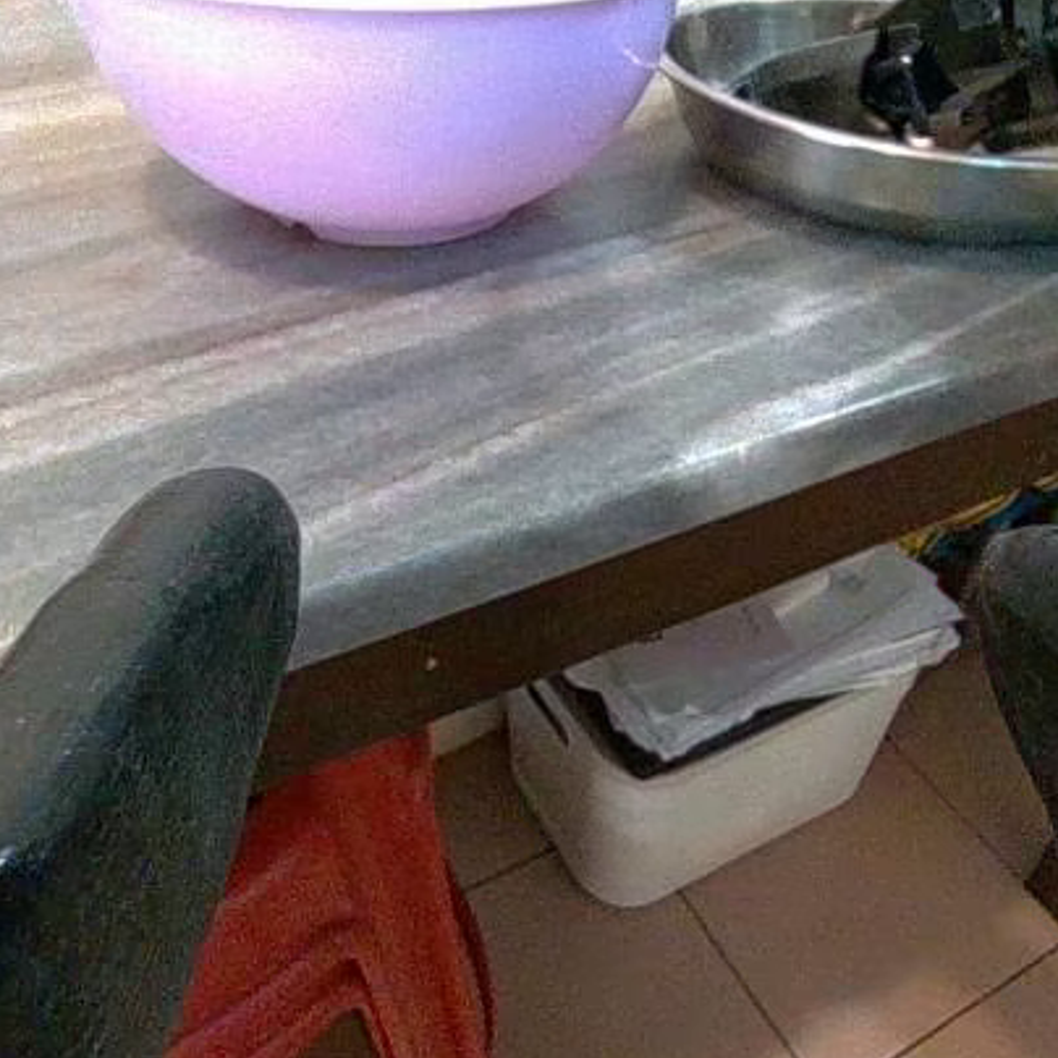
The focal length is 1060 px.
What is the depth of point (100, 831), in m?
0.061
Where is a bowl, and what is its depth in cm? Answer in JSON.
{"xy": [383, 56], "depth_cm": 19.8}
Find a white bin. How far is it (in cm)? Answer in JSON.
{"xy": [632, 836], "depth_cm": 77.9}
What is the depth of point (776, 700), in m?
0.773
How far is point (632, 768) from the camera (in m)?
0.727
